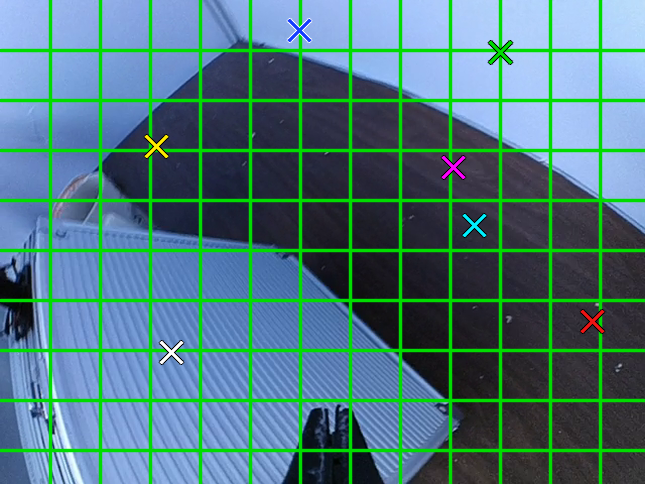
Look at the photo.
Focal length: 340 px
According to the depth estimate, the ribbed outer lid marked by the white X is 5.7 inches from the camera.
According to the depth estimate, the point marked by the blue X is 20.1 inches from the camera.
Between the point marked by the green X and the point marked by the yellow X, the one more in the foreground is the point marked by the green X.
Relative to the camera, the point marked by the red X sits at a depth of 8.9 inches.
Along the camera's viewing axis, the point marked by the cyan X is 12.1 inches out.
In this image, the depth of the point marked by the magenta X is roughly 13.6 inches.
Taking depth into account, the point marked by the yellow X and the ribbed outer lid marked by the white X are 21.7 inches apart.
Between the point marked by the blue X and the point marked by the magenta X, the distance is 14.7 inches.
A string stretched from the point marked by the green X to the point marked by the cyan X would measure 6.7 inches.
